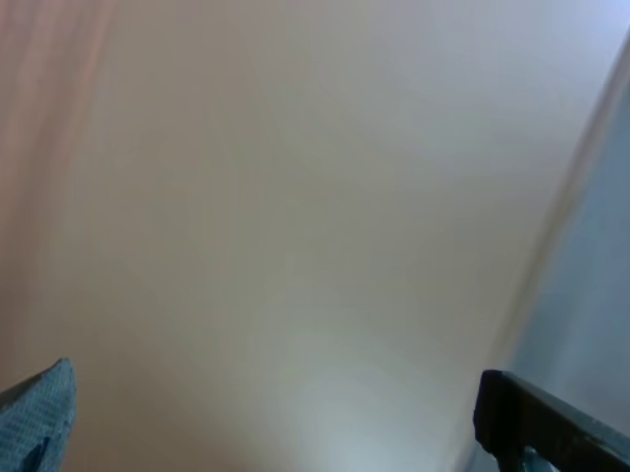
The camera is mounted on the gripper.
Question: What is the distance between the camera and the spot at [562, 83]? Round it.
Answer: 70 cm

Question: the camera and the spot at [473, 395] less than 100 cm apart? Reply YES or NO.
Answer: YES

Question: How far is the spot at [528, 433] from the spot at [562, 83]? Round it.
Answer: 77 cm

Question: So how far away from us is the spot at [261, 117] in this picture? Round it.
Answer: 60 cm

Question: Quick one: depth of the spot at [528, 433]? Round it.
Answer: 8 cm

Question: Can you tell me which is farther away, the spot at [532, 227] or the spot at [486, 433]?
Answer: the spot at [532, 227]

